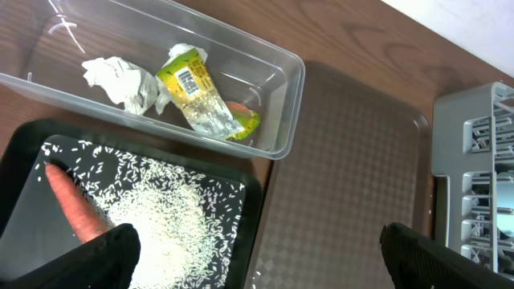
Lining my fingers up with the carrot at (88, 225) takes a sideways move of 7.3 in to the left.
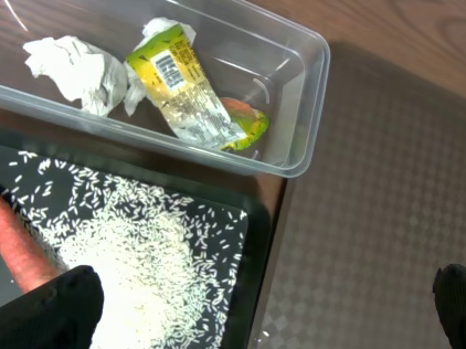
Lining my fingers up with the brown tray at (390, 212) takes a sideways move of 5.8 in to the right.
